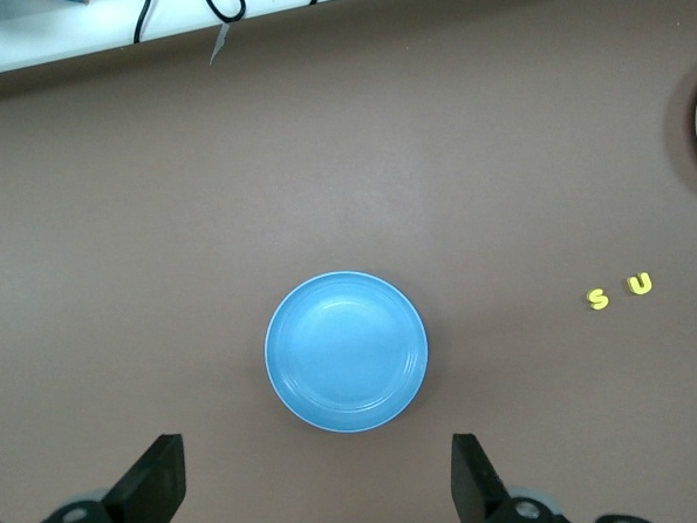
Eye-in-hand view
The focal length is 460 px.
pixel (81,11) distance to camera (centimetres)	58
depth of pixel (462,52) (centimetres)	57
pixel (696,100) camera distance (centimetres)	55
